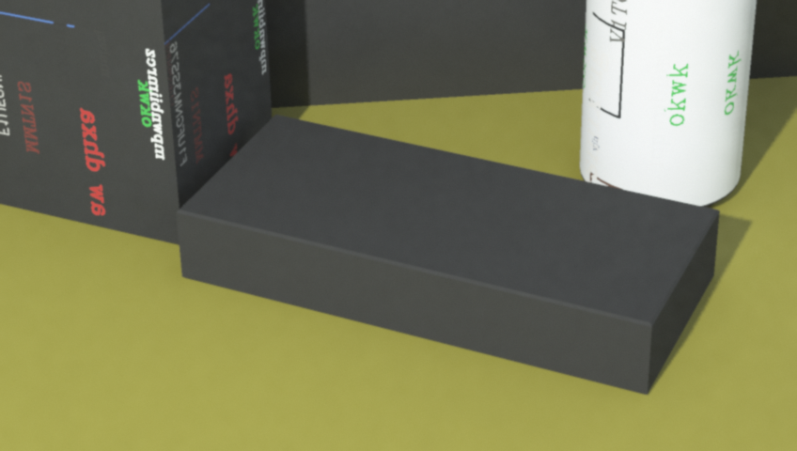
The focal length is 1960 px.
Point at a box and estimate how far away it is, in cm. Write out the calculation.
Location: (454, 250)
Edge pixels: (193, 196), (696, 305)
Span in the image = sqrt((696 - 193)^2 + (305 - 196)^2) = 515 px
Actual span ≈ 15.7 cm
Depth = focal length * actual span / span in the image = 1960 * 15.7 / 515 = 59.8 cm
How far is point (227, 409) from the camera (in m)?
0.556
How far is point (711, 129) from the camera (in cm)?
62.0
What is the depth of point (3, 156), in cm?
63.8
